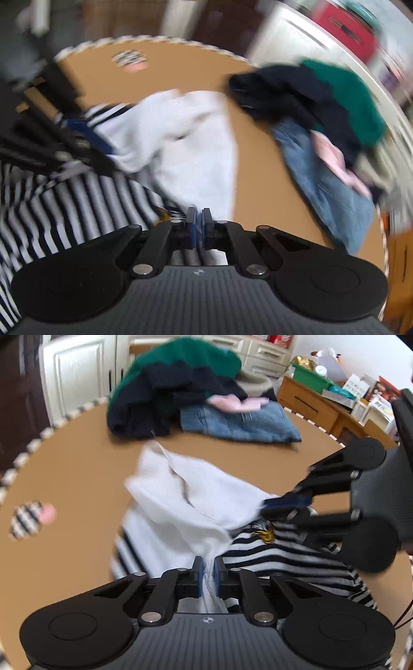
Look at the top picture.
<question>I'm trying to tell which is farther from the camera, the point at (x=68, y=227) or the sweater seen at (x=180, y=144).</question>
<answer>Given the point at (x=68, y=227) and the sweater seen at (x=180, y=144), the farther one from the lens is the sweater seen at (x=180, y=144).</answer>
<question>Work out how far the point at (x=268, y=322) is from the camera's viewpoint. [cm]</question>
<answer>The depth at the point at (x=268, y=322) is 3 cm.</answer>
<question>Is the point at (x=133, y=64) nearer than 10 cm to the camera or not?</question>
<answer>No</answer>
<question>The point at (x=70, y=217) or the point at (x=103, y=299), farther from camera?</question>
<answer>Of the point at (x=70, y=217) and the point at (x=103, y=299), the more distant from the viewpoint is the point at (x=70, y=217).</answer>
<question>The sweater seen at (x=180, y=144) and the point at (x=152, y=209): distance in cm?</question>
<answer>distance from the sweater seen at (x=180, y=144) to the point at (x=152, y=209) is roughly 8 cm</answer>
